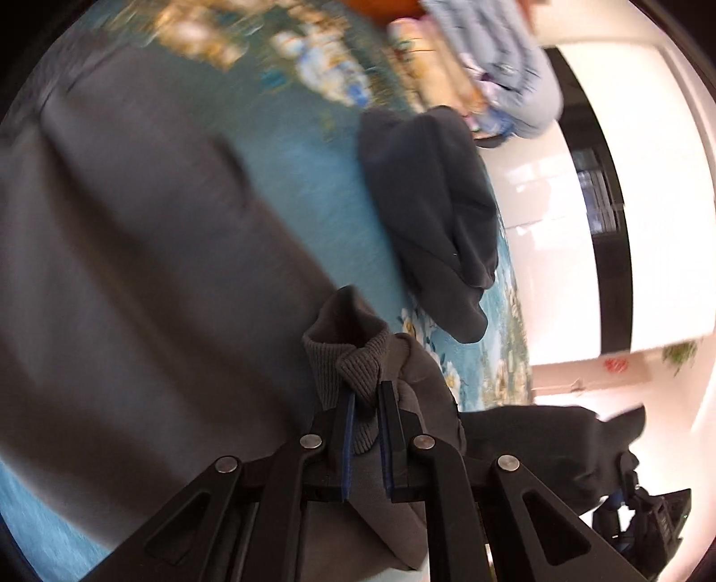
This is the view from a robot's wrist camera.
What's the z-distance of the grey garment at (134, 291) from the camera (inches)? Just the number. 3.9
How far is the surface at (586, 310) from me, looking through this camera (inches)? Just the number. 53.4
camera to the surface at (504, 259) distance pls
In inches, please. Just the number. 40.9
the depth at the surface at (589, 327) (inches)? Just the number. 54.7
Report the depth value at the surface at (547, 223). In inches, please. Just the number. 50.2
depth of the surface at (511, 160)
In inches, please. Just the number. 46.7
